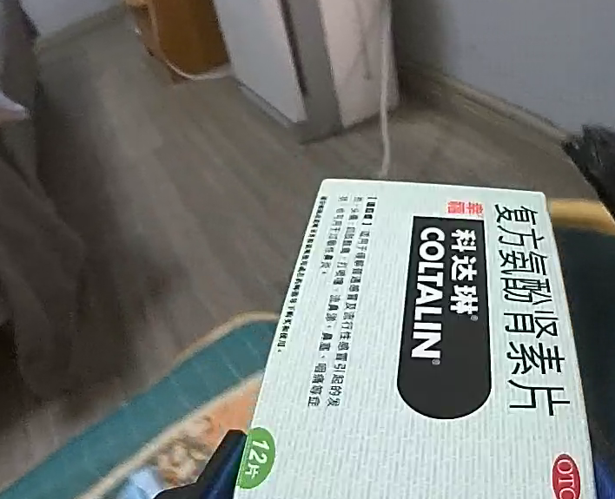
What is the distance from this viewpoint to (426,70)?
100.2cm

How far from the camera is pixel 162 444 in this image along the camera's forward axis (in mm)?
303

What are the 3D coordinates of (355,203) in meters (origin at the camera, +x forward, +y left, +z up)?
(0.153, -0.014, 0.013)

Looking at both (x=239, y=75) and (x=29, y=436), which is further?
(x=239, y=75)

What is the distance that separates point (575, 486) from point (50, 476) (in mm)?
328

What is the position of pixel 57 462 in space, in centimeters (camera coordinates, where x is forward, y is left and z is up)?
(30.7, 17.2, -13.3)

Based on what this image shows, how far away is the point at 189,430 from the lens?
30.7cm

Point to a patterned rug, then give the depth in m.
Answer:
(203, 403), 0.318 m

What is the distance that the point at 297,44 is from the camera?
2.965 ft

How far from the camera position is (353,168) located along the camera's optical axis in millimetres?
920

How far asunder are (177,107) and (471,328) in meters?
1.35

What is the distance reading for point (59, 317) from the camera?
0.73m

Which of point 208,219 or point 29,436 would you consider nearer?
point 29,436

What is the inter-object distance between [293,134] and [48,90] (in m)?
1.40

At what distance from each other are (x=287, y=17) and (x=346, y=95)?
0.672ft

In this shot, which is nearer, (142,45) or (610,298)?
(610,298)

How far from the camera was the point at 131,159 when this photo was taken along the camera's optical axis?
3.868 ft

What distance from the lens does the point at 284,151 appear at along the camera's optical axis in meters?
1.02
